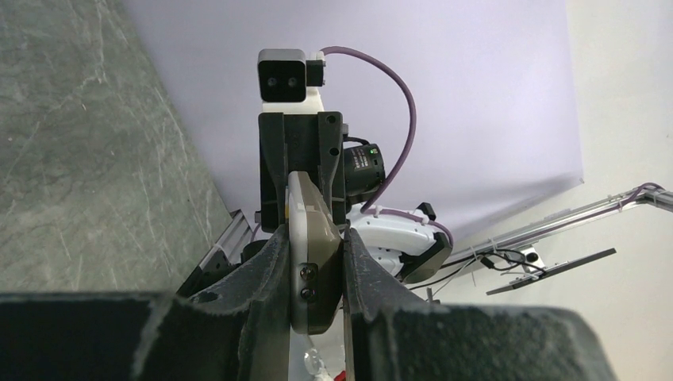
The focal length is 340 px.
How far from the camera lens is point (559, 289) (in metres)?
1.026

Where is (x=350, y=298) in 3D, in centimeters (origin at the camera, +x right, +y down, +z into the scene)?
(0.3, 2.4, 7.7)

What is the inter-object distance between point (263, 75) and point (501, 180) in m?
0.756

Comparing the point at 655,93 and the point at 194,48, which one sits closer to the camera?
the point at 194,48

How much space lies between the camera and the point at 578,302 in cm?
104.1

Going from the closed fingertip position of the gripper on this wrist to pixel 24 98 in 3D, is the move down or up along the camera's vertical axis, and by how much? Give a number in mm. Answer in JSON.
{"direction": "up", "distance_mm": 121}

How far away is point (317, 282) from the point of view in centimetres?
11.8

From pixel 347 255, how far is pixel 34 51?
0.506 meters

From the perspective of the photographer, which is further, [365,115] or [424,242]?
[365,115]

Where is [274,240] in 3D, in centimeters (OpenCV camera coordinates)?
(-2.1, 1.7, 12.0)

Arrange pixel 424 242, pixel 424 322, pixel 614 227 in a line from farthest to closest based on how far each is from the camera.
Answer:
pixel 614 227 → pixel 424 242 → pixel 424 322

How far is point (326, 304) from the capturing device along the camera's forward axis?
119mm

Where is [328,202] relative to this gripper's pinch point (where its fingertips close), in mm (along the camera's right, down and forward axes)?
(1, -10, 88)

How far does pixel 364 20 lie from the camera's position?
71.1cm

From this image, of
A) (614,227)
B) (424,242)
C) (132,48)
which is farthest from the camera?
(614,227)

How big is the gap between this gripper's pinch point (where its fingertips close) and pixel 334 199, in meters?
0.139

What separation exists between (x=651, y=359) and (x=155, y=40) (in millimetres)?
1684

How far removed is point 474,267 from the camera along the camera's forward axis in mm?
956

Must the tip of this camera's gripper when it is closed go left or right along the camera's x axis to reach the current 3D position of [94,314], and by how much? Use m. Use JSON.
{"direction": "left", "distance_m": 0.018}

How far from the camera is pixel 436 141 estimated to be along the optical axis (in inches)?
32.27

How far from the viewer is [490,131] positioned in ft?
2.699

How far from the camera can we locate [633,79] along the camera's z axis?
82.6cm

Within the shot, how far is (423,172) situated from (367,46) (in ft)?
1.058

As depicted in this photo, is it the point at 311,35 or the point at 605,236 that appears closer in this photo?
the point at 311,35

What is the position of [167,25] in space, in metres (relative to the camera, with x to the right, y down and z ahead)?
(-0.348, -0.348, 0.704)

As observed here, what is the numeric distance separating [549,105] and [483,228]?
1.113 ft

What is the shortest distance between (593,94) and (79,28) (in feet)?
3.486
